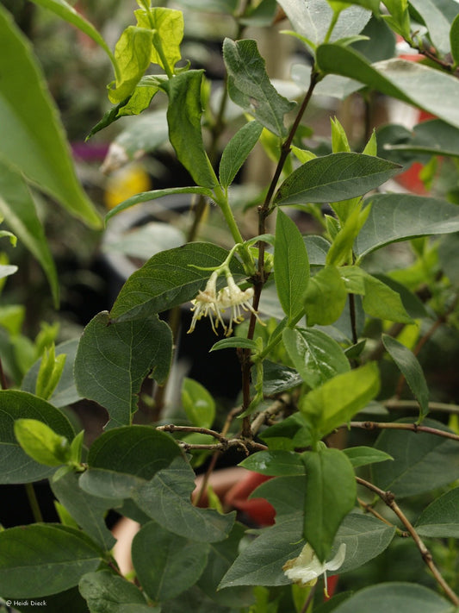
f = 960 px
The honeysuckle flower near (x=313, y=566) sits 375mm from the camera.
The 3D distance between the white flower near (x=222, y=303) and the honeysuckle flower near (x=313, y=566) comes to 109mm.
Along the camera's viewing axis, the white flower near (x=222, y=303) is 374mm out.
Subtracting the depth of the spot at (x=52, y=139) from that of the spot at (x=375, y=171) gives 114mm.
The distance separating the spot at (x=354, y=280) and the green leaf near (x=170, y=280) is roughly 74mm.
